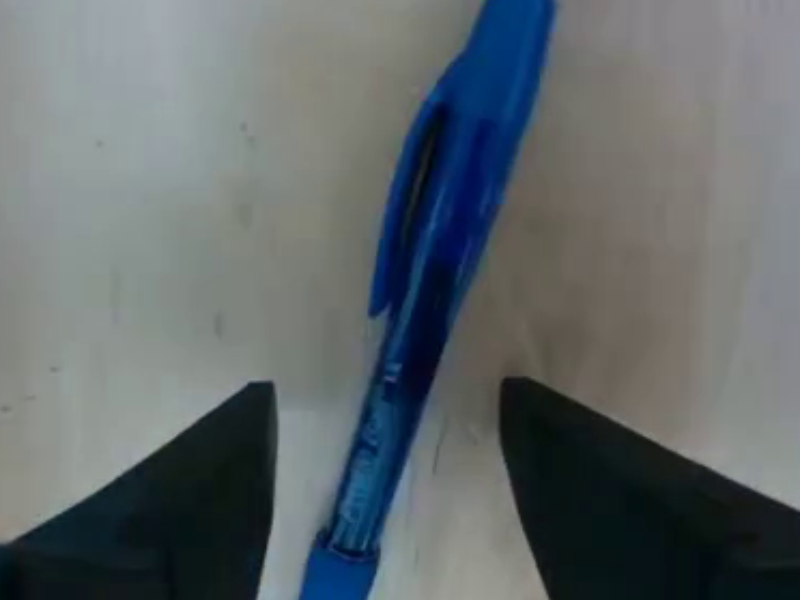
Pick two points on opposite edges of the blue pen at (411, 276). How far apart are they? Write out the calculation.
Physical span ≈ 1.3 cm
Edge pixels: (375, 264), (465, 294)
Span in the image = √((465 − 375)² + (294 − 264)²) = 95 px
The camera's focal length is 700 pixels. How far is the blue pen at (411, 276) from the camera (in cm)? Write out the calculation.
Depth = focal length × physical span / span in the image = 700 × 1.3 / 95 = 9.6 cm
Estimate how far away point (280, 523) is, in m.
0.12
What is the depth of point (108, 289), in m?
0.11
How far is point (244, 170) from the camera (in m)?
0.10
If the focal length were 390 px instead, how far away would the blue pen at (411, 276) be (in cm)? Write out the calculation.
Depth = focal length × physical span / span in the image = 390 × 1.3 / 95 = 5.3 cm
